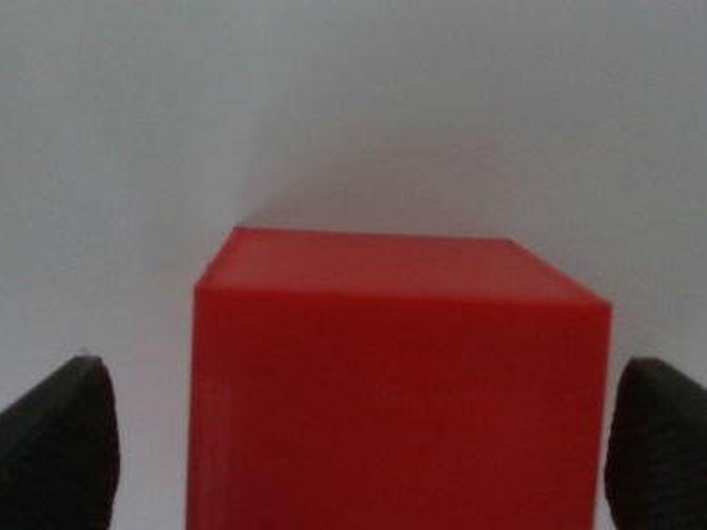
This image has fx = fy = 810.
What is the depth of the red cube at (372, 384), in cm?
9.5
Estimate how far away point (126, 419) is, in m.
0.146
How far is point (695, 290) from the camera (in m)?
0.145
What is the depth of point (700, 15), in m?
0.141
